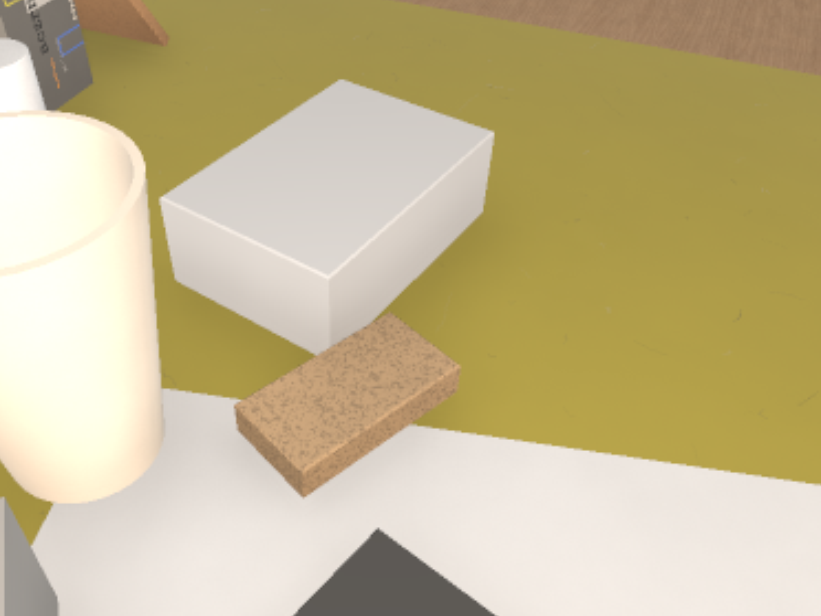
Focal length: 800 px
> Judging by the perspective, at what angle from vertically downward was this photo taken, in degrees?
48 deg
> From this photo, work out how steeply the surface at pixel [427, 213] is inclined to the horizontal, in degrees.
90 deg
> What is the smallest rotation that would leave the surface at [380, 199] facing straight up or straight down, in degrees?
0 deg
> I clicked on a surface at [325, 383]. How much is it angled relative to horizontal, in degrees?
0 deg
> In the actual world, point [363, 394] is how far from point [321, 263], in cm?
5 cm
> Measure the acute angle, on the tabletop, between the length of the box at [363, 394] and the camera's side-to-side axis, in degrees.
44 deg
